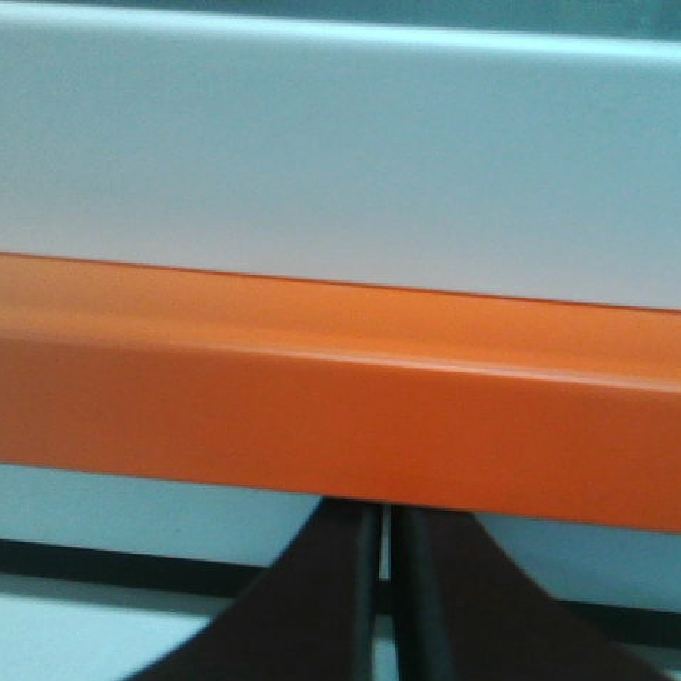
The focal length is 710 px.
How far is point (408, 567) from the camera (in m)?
0.090
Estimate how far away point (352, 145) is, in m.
0.093
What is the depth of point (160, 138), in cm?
9.6
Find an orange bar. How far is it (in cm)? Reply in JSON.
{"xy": [585, 414], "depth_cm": 8.8}
